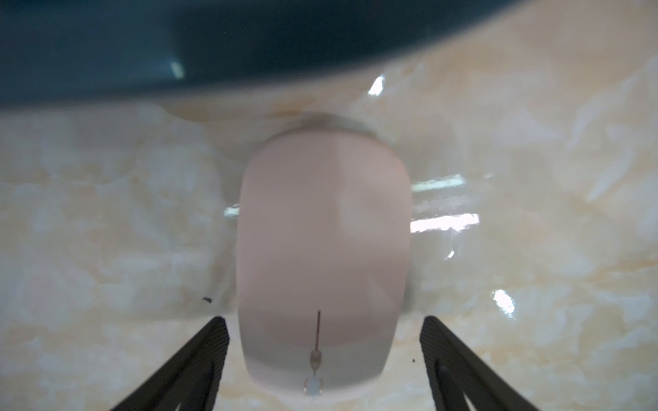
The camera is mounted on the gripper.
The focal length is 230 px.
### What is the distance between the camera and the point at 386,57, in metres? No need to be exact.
Its depth is about 0.07 metres.

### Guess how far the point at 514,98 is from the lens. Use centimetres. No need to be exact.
8 centimetres.

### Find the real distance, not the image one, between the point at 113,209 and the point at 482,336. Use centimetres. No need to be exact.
Straight line: 17 centimetres.

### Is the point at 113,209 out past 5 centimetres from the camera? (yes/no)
Yes

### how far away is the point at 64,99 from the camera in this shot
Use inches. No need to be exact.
Around 3 inches.

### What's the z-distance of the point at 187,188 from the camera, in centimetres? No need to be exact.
The depth is 9 centimetres.

